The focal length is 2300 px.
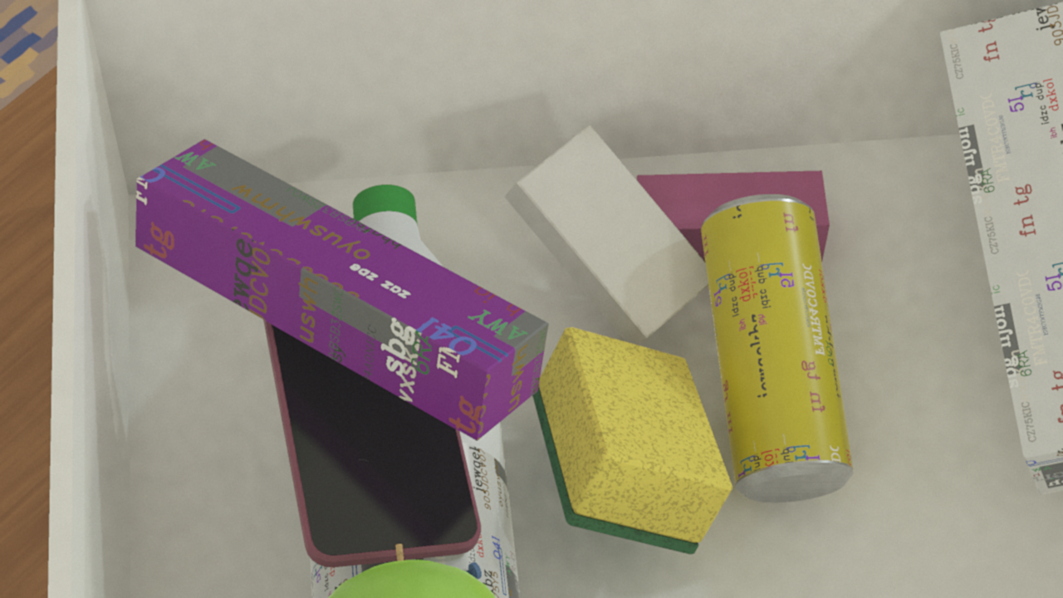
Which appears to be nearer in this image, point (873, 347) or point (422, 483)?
point (422, 483)

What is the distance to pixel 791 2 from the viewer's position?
108.0cm

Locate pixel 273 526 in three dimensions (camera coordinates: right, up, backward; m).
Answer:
(-0.117, -0.104, -1.048)

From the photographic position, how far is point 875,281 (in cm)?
112.7

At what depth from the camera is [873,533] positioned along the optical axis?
105.0 cm

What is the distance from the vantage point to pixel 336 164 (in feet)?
3.764

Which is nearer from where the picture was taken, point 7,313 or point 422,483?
point 422,483

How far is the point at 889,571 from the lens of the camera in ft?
3.408

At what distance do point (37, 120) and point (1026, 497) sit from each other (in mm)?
530

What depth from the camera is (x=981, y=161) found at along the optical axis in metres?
1.031

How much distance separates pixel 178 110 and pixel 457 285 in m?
0.229

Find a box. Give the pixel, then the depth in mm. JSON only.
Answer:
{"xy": [341, 287], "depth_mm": 928}

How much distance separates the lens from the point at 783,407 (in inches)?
40.00

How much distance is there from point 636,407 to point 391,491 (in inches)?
4.86

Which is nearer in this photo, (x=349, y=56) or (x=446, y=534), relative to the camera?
(x=446, y=534)

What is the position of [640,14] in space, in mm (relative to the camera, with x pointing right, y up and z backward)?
(51, 133, -1076)

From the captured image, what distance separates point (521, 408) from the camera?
3.558 ft

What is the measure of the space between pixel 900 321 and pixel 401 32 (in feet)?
0.913
